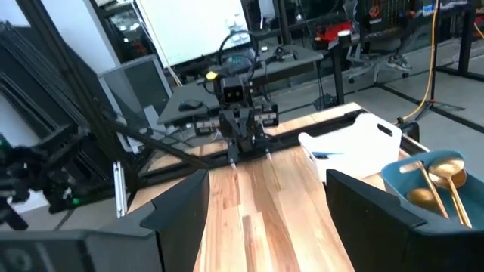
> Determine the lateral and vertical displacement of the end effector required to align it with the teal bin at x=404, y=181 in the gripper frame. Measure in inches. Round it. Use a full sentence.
The sideways and vertical offset from the gripper's axis to the teal bin at x=404, y=181 is 11 in right and 7 in down.
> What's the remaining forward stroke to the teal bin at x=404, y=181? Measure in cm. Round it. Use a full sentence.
Only counting the approach direction, the teal bin at x=404, y=181 is forward of the fingertip plane by 29 cm.
